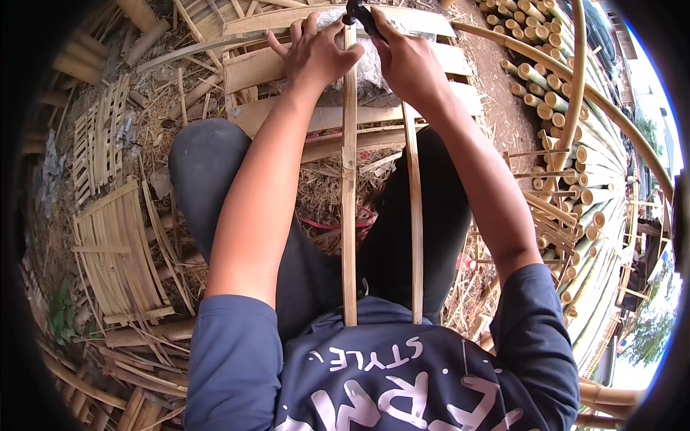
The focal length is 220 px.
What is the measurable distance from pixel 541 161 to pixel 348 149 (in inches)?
58.29

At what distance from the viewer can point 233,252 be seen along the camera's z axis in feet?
0.618

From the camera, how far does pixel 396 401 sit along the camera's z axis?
160 mm

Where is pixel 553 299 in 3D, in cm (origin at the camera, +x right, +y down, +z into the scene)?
(24.1, 9.1, 16.6)

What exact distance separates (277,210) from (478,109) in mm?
538

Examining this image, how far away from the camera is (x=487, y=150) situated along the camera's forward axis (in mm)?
216

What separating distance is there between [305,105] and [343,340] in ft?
1.025

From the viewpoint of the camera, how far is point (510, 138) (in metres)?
0.970

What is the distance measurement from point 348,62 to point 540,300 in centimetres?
39.1

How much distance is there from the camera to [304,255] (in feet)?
1.176

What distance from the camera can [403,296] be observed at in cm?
38.3

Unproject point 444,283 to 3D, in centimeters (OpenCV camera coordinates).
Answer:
(17.2, 11.1, 36.9)

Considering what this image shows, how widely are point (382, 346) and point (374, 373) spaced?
0.051 meters

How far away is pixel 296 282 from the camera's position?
1.081 feet

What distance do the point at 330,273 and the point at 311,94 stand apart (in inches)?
11.99

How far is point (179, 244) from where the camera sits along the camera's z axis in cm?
56.8

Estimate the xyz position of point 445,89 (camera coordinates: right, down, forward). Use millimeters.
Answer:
(110, -155, 206)

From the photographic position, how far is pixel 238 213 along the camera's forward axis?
0.644ft
